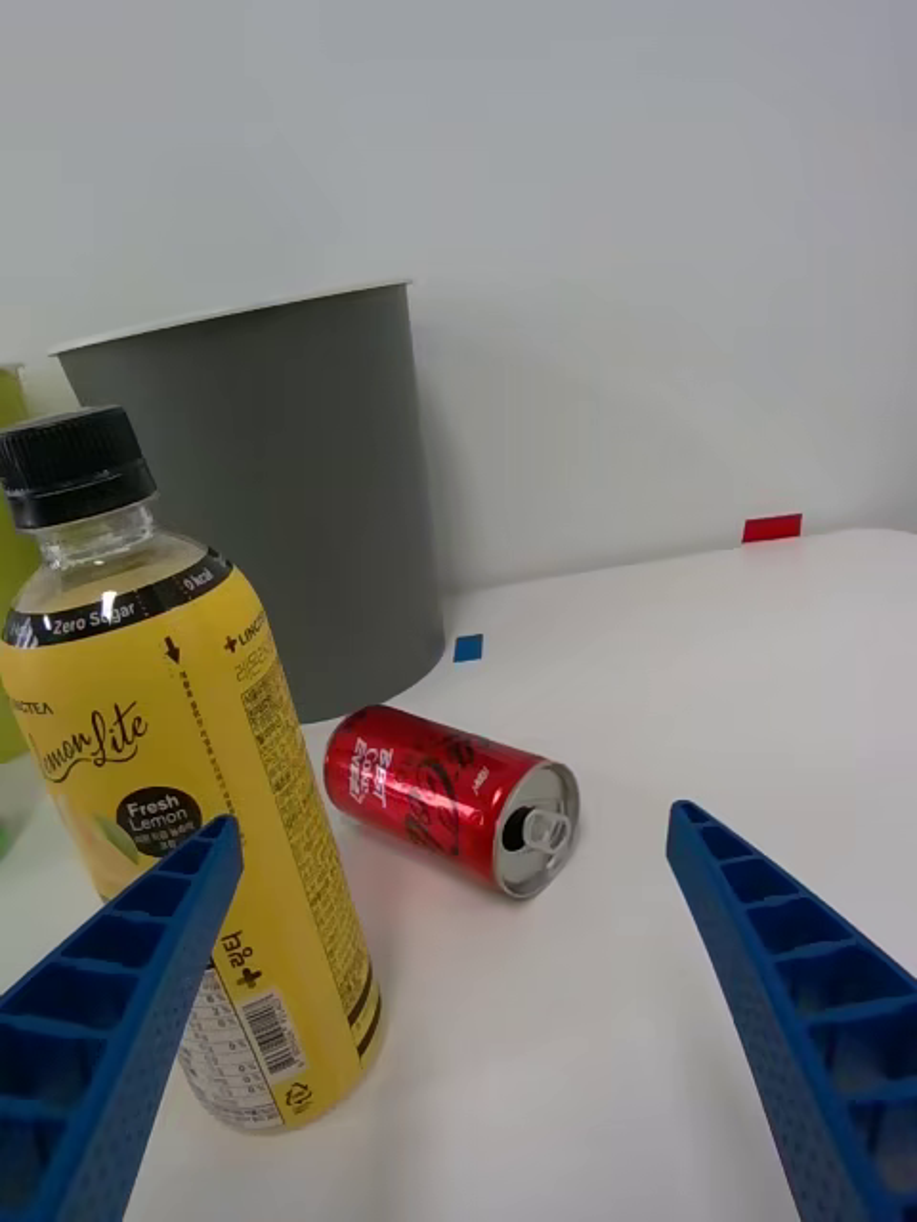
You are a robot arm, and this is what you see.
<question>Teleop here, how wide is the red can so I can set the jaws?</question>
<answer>approximately 0.047 m</answer>
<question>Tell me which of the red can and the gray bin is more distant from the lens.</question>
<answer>the gray bin</answer>
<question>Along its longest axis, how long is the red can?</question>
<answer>approximately 0.112 m</answer>
